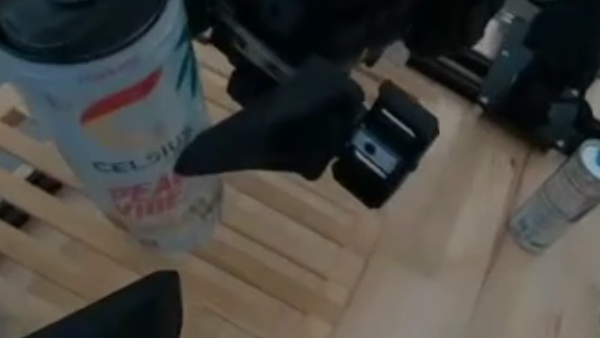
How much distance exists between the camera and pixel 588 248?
65.7 cm

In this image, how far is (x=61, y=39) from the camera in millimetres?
180

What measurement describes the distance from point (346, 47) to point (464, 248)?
38.5cm

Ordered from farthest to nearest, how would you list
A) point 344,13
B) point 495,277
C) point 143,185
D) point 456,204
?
point 456,204
point 495,277
point 344,13
point 143,185

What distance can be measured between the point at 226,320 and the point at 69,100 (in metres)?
0.183

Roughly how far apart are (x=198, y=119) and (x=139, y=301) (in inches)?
6.18

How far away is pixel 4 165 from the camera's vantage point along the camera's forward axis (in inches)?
14.70

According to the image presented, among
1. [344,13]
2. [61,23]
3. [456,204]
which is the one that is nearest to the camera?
[61,23]

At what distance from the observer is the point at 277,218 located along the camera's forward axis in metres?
0.384

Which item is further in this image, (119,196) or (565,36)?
(565,36)

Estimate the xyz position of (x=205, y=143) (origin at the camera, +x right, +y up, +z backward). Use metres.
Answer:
(-0.036, 0.010, -0.240)

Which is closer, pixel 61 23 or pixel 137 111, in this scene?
pixel 61 23

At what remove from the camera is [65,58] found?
0.178m

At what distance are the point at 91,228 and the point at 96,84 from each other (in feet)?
0.597

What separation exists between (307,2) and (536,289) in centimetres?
44.8

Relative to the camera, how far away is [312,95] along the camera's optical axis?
10.27 inches

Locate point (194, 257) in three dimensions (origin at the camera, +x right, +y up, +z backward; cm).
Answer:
(-6.1, -5.2, -35.4)

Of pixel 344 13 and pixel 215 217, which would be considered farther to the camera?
pixel 215 217

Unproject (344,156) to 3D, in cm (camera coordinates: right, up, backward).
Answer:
(2.2, 0.6, -28.8)

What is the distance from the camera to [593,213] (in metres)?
0.693

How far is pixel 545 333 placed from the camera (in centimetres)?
57.7

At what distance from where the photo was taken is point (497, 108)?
73.2 cm

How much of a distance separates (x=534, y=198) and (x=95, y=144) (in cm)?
50.9
